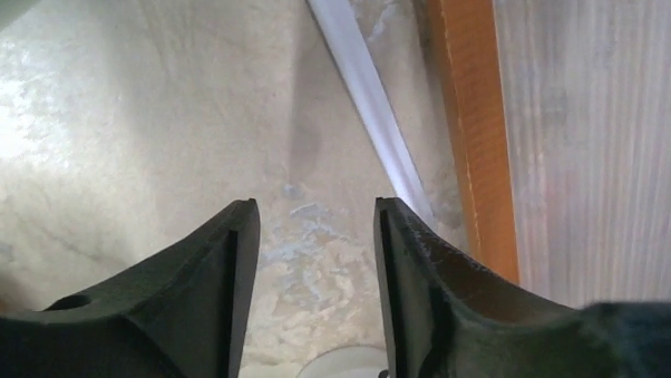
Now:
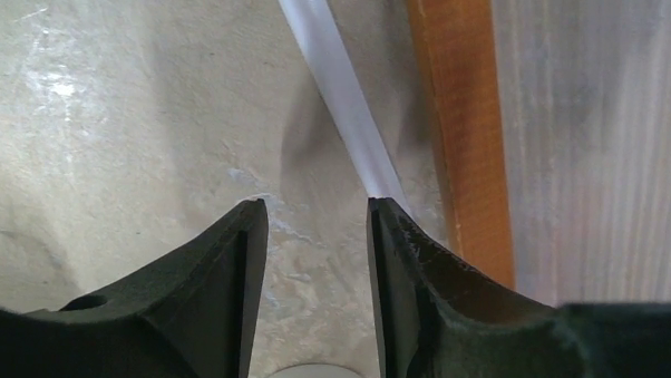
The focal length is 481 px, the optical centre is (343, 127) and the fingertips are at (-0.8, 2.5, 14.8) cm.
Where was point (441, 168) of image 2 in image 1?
[461, 171]
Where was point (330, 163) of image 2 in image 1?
[367, 173]
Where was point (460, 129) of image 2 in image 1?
[477, 140]
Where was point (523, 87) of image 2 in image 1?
[517, 101]
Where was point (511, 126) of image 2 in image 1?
[511, 132]
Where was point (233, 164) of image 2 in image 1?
[288, 181]
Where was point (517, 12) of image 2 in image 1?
[512, 44]
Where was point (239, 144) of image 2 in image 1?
[293, 164]
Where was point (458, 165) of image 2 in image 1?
[475, 168]
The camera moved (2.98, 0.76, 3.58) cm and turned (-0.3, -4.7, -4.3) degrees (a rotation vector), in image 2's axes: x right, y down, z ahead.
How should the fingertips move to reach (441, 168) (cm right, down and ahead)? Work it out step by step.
Same point in image 1: (461, 171)
Lens distortion: small
Corrected for the turn = (461, 171) rotated by (0.3, 4.7, 4.3) degrees = (500, 180)
Parallax in x = 500 - 441 = 59 px
Pixels from centre = 500 - 343 = 157 px
Depth = (focal length * move right - pixels from centre * move ahead) / parallax = (481 * 2.98 - 157 * 3.58) / 59 = (1433.38 - 562.06) / 59 = 871.32 / 59 = 14.8 cm
Right of the camera = (x - centre x) * depth / focal length = (441 - 343) * 14.8 / 481 = 3.0 cm
Down from the camera = (y - centre y) * depth / focal length = (168 - 127) * 14.8 / 481 = 1.3 cm
Offset = (right, down, depth) - fingertips = (3.0, 1.3, 14.8) - (-0.8, 2.5, 14.8) = (3.8, -1.2, 0.0) cm
Would closing now pinch that exact spot? maybe
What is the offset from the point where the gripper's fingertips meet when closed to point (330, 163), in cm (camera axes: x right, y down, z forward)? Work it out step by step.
Same point in image 1: (367, 173)
Lens distortion: small
Corrected for the turn = (367, 173) rotated by (0.3, 4.7, 4.3) degrees = (403, 174)
Parallax in x = 403 - 330 = 73 px
Pixels from centre = 403 - 343 = 60 px
Depth = (focal length * move right - pixels from centre * move ahead) / parallax = (481 * 2.98 - 60 * 3.58) / 73 = (1433.38 - 214.8) / 73 = 1218.58 / 73 = 16.7 cm
Right of the camera = (x - centre x) * depth / focal length = (330 - 343) * 16.7 / 481 = -0.5 cm
Down from the camera = (y - centre y) * depth / focal length = (163 - 127) * 16.7 / 481 = 1.2 cm
Offset = (right, down, depth) - fingertips = (-0.5, 1.2, 16.7) - (-0.8, 2.5, 14.8) = (0.3, -1.3, 1.9) cm
Would closing now pinch that exact spot? no
